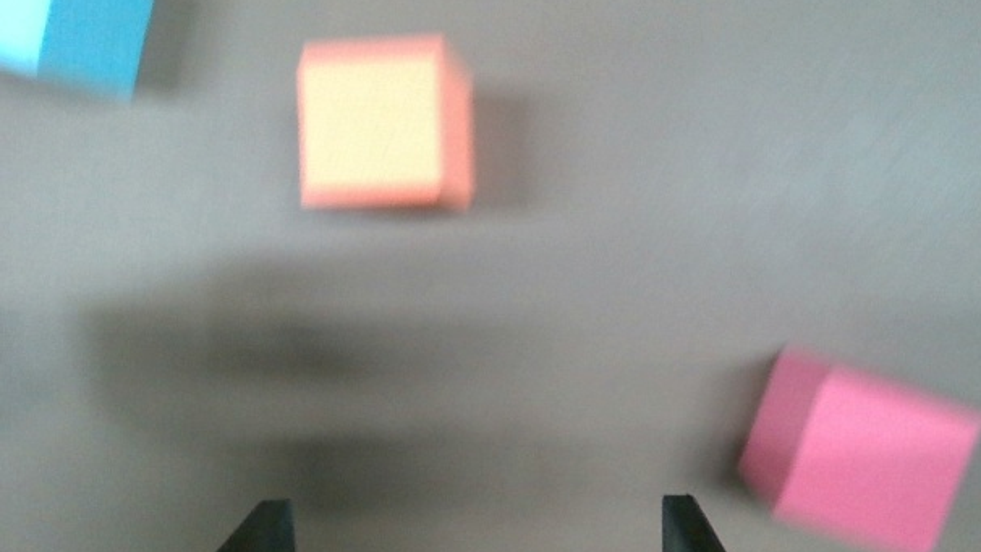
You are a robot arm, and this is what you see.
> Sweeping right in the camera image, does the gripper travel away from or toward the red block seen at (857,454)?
toward
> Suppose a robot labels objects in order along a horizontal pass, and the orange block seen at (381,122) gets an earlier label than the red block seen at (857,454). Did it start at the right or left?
left
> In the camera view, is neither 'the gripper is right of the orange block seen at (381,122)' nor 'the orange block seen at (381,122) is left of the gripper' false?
yes
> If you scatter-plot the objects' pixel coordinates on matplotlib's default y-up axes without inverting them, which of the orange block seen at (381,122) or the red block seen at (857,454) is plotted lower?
the orange block
